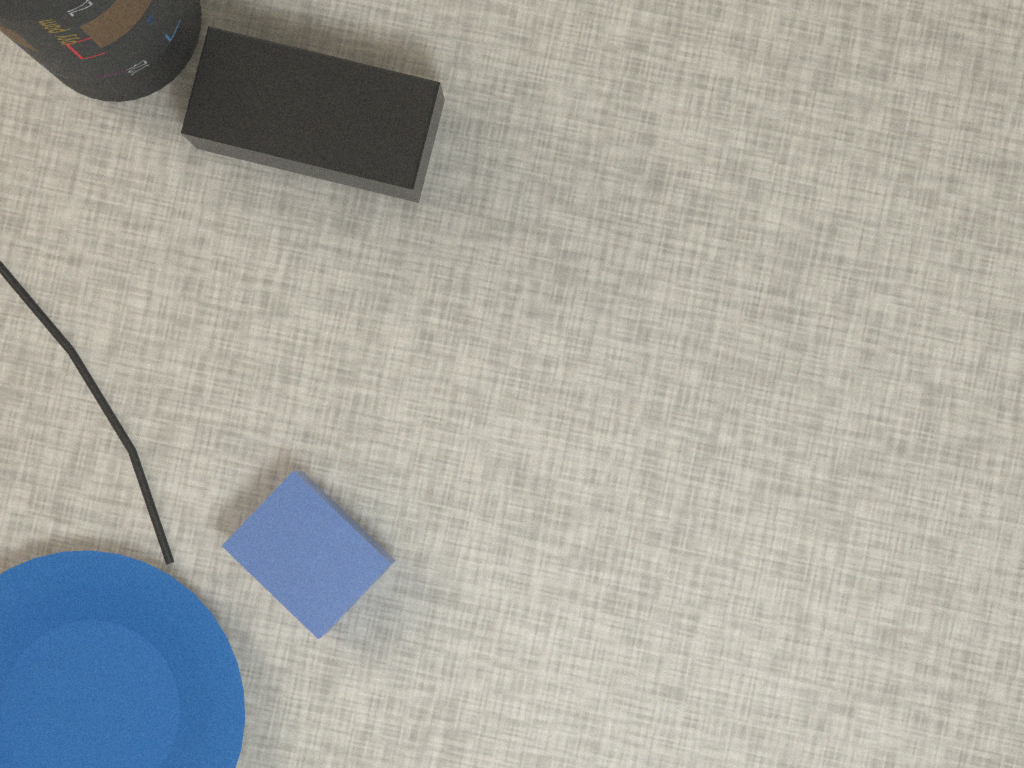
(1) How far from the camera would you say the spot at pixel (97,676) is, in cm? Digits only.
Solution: 82.9
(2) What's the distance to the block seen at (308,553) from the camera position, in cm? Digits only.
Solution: 80.3
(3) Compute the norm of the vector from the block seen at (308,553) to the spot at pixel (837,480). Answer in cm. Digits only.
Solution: 23.3
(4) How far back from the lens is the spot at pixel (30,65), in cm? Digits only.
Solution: 84.7
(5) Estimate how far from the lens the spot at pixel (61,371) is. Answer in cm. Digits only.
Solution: 84.0
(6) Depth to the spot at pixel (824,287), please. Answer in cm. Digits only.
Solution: 83.7
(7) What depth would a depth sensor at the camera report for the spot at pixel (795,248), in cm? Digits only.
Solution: 83.8
